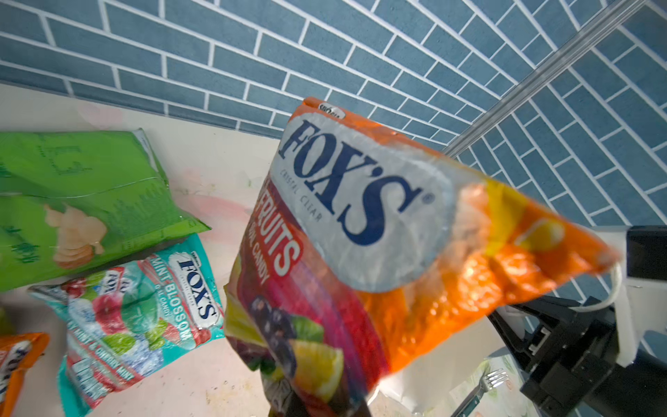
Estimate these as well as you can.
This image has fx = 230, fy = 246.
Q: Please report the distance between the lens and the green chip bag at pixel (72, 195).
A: Somewhere near 9.0 inches.
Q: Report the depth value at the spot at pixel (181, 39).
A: The camera is 13.0 inches from the spot at pixel (181, 39).
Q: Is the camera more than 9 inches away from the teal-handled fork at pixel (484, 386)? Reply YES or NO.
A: YES
